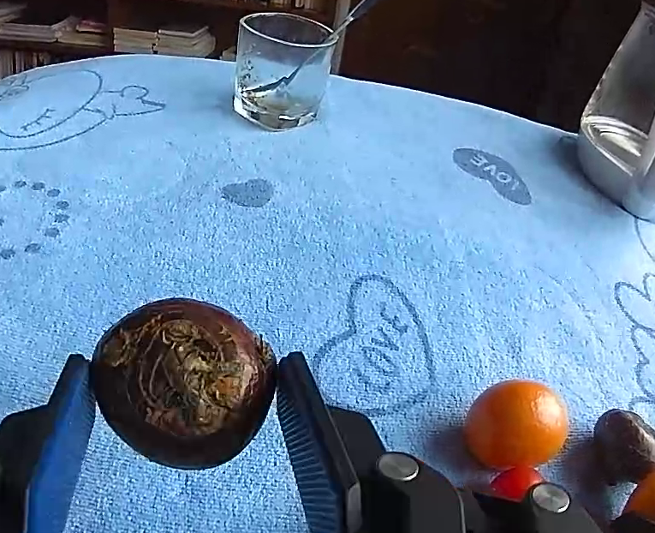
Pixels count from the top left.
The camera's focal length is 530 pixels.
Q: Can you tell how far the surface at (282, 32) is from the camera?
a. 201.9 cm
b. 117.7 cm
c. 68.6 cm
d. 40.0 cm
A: d
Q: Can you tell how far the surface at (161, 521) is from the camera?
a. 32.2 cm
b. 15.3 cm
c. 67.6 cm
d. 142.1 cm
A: b
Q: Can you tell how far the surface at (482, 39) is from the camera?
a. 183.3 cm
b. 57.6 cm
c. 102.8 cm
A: a
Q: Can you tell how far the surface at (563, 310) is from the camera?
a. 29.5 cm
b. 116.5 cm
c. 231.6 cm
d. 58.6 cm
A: a
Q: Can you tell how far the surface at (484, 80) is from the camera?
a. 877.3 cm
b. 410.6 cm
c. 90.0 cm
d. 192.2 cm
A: d
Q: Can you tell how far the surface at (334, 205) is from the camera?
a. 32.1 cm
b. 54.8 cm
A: a
